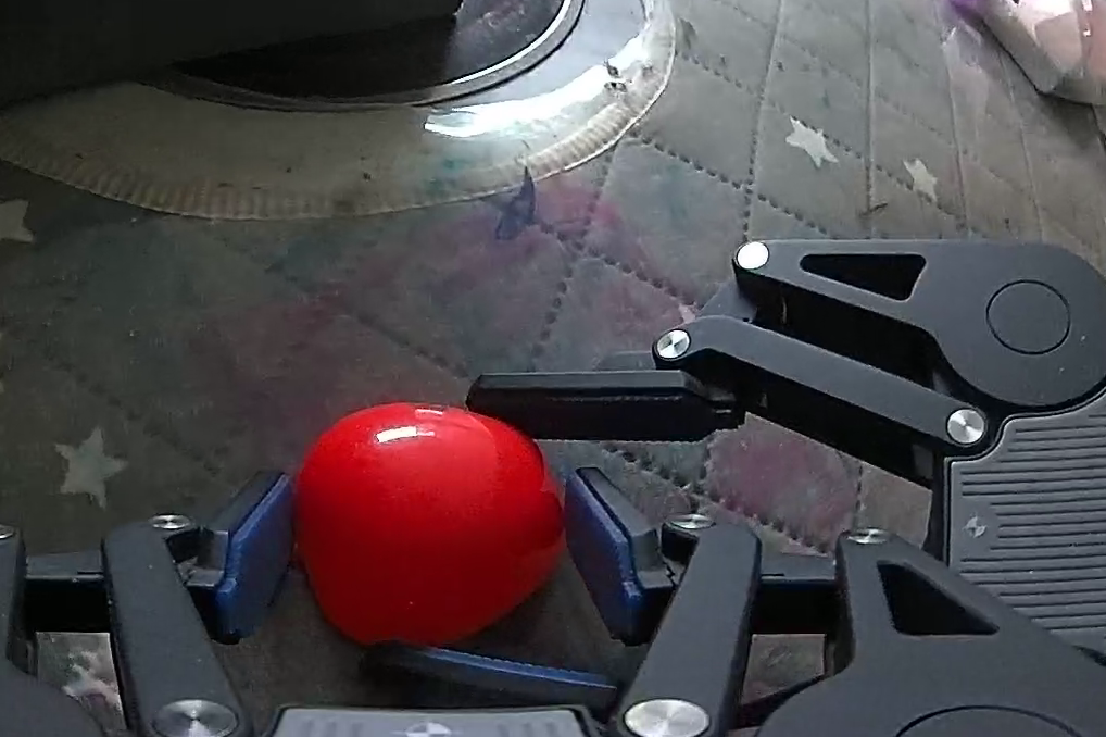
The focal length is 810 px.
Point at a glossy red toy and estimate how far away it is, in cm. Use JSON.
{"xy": [426, 524], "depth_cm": 14.5}
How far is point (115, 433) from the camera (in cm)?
17.2
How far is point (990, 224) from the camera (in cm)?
29.0
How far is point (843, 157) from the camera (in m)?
0.287
